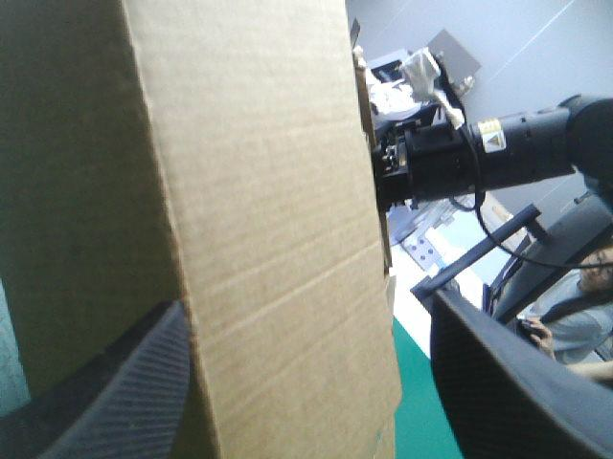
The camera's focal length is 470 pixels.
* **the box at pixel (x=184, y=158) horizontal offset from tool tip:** 31 mm to the left
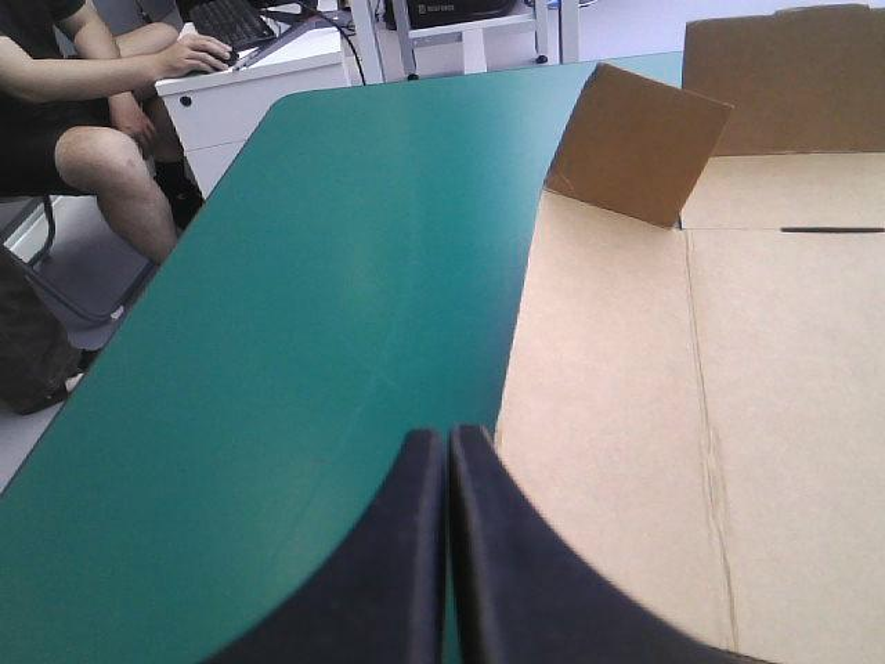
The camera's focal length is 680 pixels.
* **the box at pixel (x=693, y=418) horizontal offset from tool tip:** 125 mm to the right
